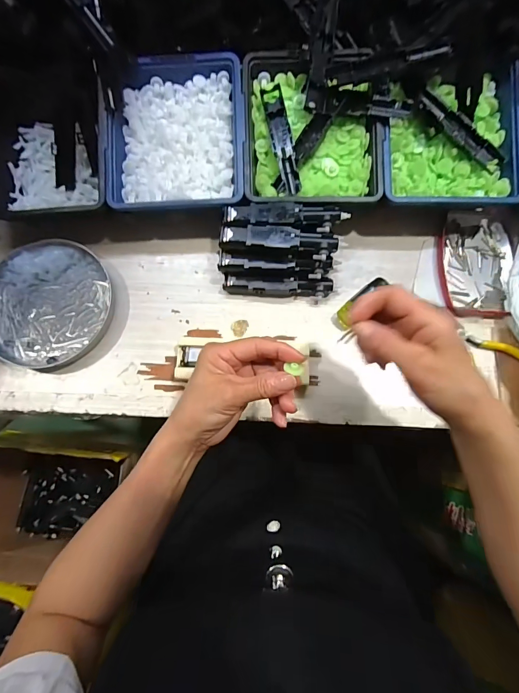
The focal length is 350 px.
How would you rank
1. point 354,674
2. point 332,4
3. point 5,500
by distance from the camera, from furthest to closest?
point 5,500, point 332,4, point 354,674

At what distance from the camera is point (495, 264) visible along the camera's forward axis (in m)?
0.403

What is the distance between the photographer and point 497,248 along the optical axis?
1.327 feet

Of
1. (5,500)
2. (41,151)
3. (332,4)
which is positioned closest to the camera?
(332,4)

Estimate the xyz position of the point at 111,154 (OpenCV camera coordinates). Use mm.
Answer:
(-160, -207, 379)

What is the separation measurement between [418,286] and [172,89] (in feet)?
1.160

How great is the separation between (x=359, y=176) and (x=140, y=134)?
246mm

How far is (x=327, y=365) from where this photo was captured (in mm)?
384

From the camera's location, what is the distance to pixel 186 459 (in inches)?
11.37

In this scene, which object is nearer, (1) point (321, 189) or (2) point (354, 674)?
(2) point (354, 674)

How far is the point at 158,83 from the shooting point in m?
0.390

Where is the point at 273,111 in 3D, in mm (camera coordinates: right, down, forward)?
(15, -251, 374)

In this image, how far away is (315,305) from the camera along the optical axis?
0.399 m

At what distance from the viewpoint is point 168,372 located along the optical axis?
0.385m

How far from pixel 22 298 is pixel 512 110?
0.578 meters

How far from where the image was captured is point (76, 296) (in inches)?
15.90

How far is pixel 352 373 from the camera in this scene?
382mm

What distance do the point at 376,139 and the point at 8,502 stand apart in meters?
0.977

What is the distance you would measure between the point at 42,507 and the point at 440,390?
0.902 meters

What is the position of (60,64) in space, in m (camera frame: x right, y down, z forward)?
(-0.204, -0.290, 0.361)

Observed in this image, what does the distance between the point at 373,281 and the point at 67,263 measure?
1.157 ft

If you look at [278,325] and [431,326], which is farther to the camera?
[278,325]
